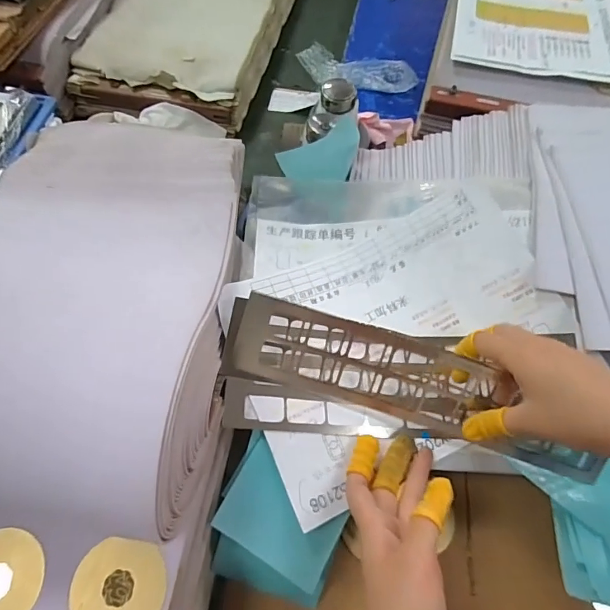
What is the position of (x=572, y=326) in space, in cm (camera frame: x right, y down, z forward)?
(23.5, 1.7, 40.1)

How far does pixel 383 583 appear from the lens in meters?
0.272

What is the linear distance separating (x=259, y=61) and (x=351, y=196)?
32.8 centimetres

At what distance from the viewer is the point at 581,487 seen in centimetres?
37.0

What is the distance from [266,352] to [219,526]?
0.444 ft

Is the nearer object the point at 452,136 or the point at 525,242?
the point at 525,242

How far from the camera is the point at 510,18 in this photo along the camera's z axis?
598 millimetres

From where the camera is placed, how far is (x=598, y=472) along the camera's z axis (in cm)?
37.0

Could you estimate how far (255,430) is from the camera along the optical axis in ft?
1.188

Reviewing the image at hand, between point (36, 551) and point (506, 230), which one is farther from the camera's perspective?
point (506, 230)

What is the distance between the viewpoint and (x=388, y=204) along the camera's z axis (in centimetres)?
47.1

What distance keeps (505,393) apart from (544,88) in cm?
41.6

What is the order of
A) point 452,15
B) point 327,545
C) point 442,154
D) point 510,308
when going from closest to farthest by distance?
1. point 327,545
2. point 510,308
3. point 442,154
4. point 452,15

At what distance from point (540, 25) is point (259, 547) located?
71.4 cm

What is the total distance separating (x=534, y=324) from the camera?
1.356 ft

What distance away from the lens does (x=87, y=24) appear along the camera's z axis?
621mm

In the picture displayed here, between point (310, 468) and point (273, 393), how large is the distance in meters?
0.065

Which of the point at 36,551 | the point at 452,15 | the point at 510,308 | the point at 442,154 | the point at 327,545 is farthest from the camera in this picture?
the point at 452,15

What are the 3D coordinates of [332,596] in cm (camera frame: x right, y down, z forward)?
(2.2, 23.8, 38.2)

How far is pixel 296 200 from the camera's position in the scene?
0.483 meters

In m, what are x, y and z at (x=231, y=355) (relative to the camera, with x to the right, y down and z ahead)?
(-0.063, 0.042, 0.372)

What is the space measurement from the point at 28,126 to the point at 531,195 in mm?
584

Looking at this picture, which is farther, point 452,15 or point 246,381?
point 452,15
